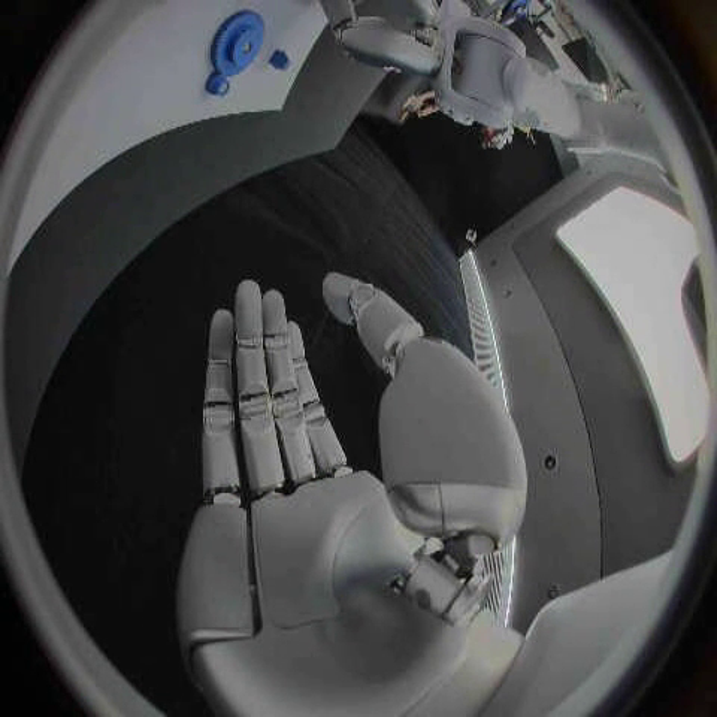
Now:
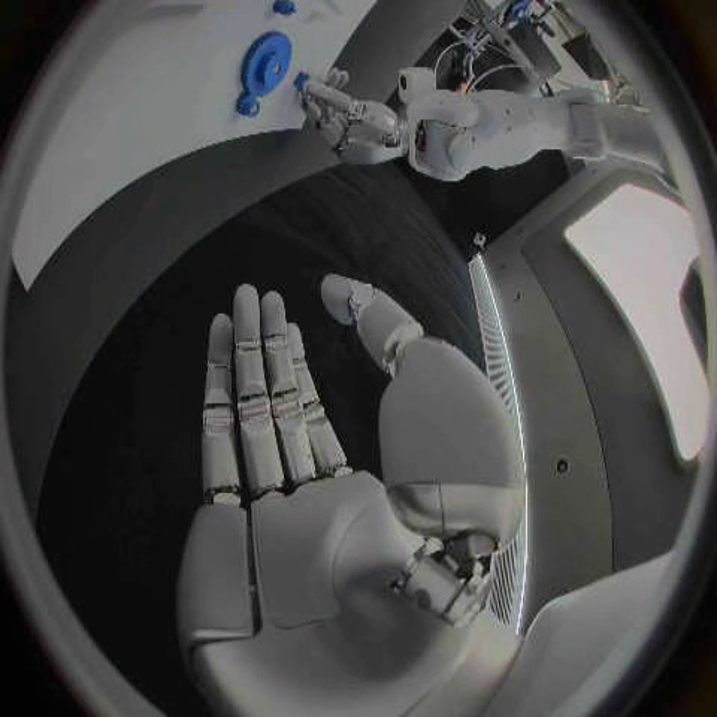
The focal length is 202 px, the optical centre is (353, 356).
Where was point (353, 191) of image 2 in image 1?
[342, 182]
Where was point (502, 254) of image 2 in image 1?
[493, 251]
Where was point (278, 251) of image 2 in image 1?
[262, 240]
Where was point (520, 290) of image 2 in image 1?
[510, 287]
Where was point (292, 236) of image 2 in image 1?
[276, 225]
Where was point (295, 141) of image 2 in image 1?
[273, 124]
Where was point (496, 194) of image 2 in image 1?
[489, 191]
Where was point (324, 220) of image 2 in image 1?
[311, 209]
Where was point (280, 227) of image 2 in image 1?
[264, 216]
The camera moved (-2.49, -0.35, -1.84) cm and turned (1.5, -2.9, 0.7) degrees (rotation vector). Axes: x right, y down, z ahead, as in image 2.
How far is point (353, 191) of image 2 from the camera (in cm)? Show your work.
In image 1: (342, 182)
Lens distortion: too large to triangulate
Depth by eye ≈ 127.0 cm
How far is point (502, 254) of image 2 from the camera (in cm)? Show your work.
In image 1: (493, 251)
Lens distortion: too large to triangulate
Depth by eye ≈ 233.4 cm
